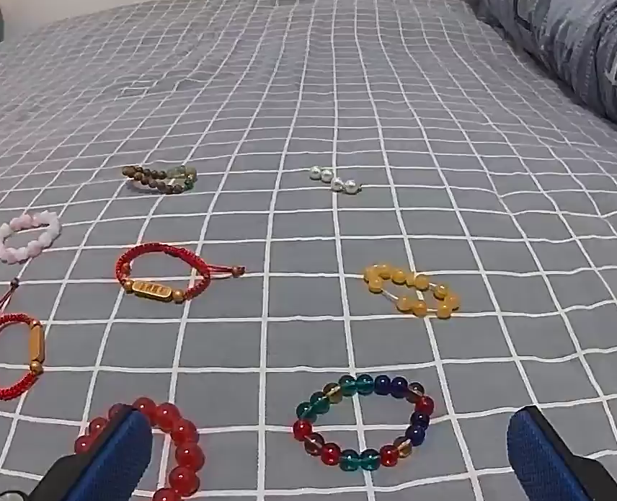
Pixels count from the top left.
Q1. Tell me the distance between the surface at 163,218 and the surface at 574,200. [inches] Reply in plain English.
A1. The 3D distance between the surface at 163,218 and the surface at 574,200 comes to 14.4 inches.

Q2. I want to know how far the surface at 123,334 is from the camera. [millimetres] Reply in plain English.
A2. The z-distance from the camera to the surface at 123,334 is 252 millimetres.

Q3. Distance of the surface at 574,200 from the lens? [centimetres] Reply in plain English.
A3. The camera sees the surface at 574,200 at a depth of 36.2 centimetres.

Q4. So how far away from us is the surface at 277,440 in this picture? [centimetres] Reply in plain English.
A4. The range from the camera to the surface at 277,440 is 20.0 centimetres.

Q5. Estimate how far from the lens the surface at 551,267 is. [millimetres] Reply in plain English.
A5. Seen from the camera, the surface at 551,267 lies at a depth of 296 millimetres.

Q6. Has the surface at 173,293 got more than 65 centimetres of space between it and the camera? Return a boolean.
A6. false

